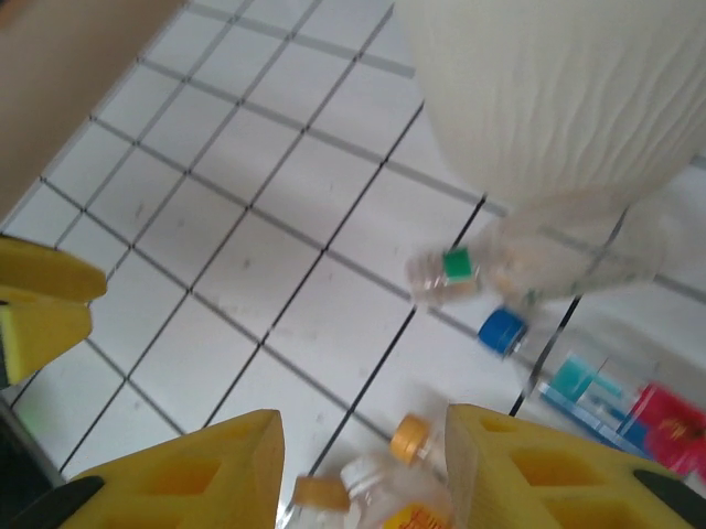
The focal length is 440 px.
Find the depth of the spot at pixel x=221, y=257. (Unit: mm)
425 mm
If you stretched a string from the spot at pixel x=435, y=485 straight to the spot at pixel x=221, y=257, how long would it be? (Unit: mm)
278 mm
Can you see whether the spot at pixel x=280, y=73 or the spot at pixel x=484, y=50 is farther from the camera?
The spot at pixel x=280, y=73
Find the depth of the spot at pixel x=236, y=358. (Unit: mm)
382 mm
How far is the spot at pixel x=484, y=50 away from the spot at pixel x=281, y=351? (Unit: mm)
272 mm
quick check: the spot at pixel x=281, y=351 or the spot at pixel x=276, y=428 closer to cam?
The spot at pixel x=276, y=428
